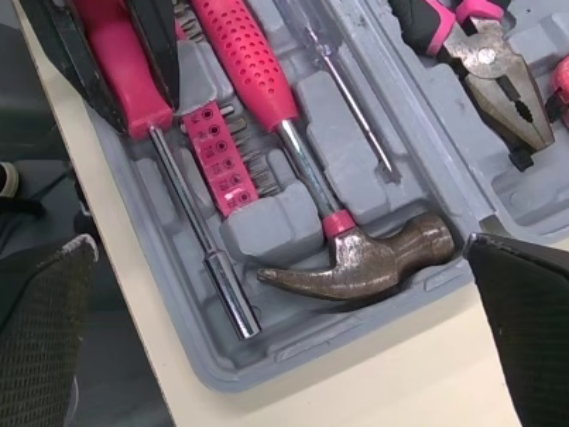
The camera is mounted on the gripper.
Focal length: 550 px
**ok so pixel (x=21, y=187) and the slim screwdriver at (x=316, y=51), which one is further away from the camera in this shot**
pixel (x=21, y=187)

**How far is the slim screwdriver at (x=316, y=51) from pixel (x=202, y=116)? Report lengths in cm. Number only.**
5.8

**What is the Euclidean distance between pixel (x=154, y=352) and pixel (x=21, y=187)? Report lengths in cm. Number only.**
85.8

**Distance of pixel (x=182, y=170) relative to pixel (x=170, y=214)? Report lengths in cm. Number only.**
1.9

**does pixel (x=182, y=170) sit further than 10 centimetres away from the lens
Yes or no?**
Yes

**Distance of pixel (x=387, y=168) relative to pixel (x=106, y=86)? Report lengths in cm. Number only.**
11.5

